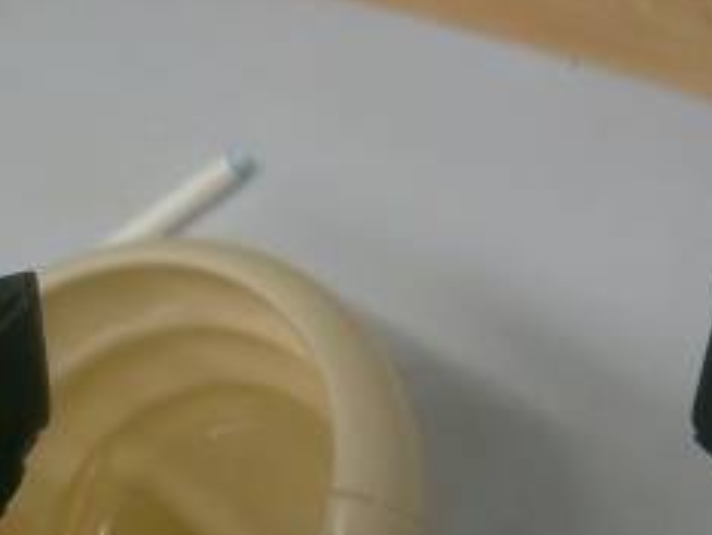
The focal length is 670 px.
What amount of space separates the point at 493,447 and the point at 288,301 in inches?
4.19

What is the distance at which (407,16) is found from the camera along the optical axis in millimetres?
315

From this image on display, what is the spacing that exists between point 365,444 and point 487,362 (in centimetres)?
11.8

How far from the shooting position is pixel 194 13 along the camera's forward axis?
0.337m

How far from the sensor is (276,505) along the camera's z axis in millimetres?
192

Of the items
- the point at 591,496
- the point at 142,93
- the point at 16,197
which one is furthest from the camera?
the point at 142,93

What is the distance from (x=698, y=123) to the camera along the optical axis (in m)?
0.260

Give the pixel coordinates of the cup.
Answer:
(267, 432)

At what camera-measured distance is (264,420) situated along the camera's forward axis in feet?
0.666

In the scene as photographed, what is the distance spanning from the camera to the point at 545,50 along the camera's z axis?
0.324 metres

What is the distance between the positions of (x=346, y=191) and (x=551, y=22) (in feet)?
0.506

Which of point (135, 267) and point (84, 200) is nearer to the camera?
point (135, 267)

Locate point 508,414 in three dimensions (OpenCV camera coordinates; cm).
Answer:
(4.5, 4.4, 20.4)

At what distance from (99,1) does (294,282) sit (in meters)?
0.306

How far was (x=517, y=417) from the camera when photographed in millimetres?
203

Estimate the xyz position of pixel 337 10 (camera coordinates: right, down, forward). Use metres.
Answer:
(-0.009, -0.126, 0.325)

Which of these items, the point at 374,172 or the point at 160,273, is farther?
the point at 374,172

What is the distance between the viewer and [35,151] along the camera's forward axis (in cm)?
29.1
